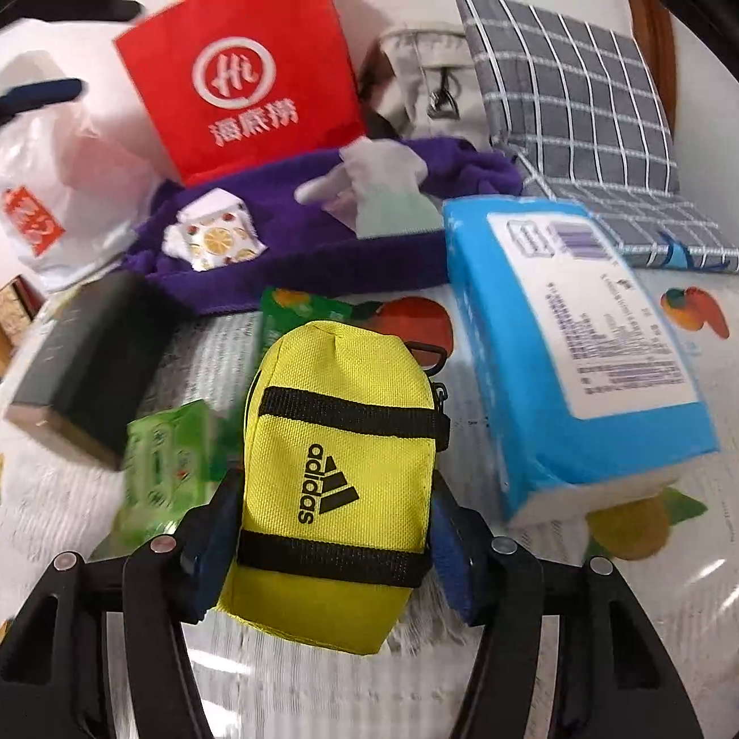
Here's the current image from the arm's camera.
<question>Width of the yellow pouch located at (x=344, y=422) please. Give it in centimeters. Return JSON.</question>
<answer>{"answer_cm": 5.4}</answer>
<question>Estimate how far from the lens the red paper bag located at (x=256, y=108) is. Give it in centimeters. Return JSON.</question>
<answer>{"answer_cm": 27.5}</answer>
